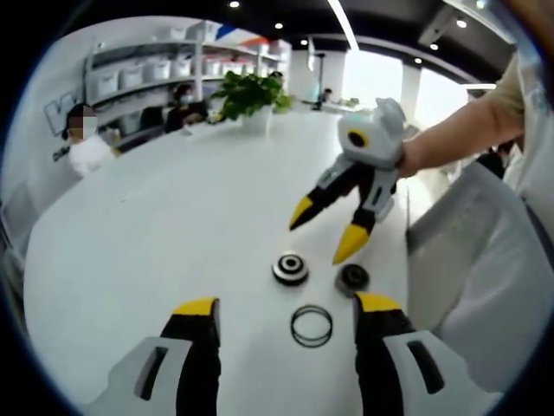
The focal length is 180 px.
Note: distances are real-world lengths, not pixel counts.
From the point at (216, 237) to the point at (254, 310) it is 12.9 cm.
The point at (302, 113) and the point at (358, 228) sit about 151.7 cm from each other.
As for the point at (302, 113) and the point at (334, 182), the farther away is the point at (302, 113).
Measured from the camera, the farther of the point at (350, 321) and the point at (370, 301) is the point at (350, 321).
